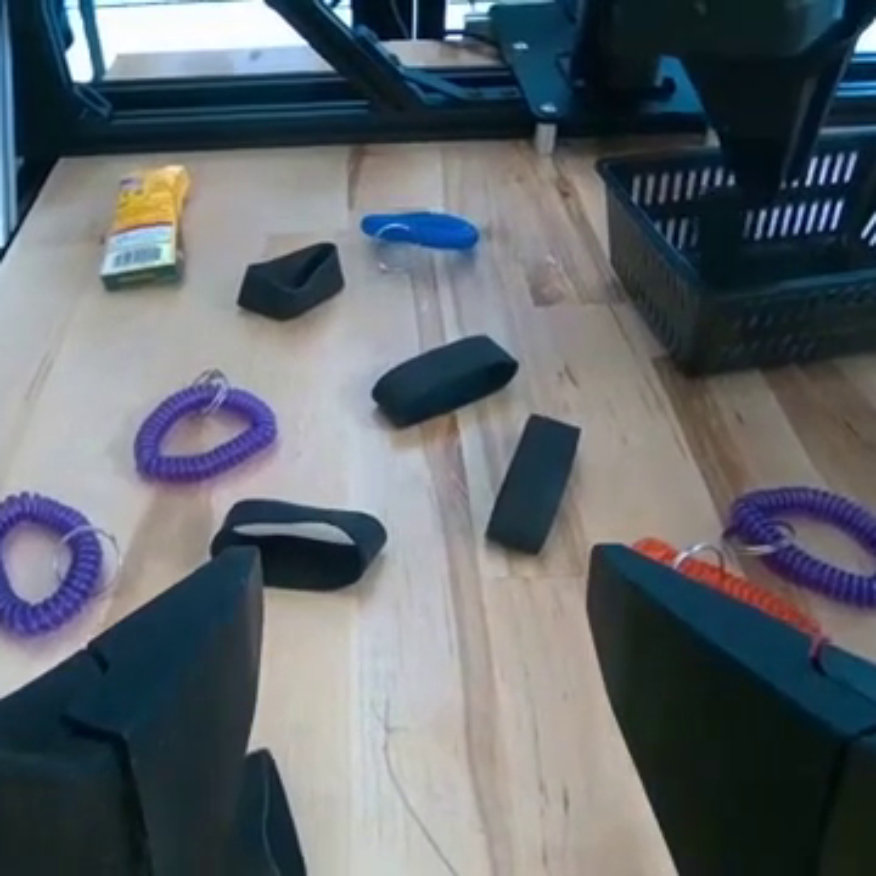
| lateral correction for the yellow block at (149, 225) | left 12.3 centimeters |
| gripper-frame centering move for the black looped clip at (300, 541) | left 3.2 centimeters, down 6.8 centimeters |
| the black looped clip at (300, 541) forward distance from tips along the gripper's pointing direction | 13.6 centimeters |
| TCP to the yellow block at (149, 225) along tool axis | 32.5 centimeters |
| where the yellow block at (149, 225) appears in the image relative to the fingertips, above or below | above |
